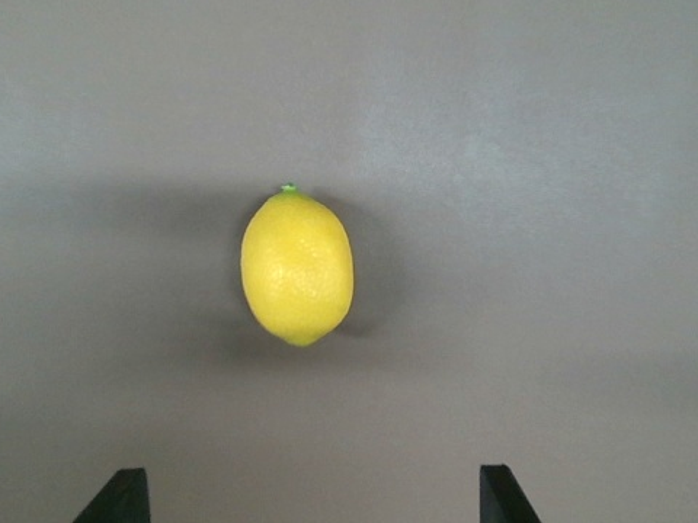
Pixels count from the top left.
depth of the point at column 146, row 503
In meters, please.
Approximately 0.147 meters.
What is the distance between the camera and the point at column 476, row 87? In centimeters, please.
Approximately 34.8 centimeters.
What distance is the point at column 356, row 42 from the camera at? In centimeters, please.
Approximately 34.6 centimeters.
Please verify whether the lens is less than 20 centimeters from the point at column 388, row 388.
No.
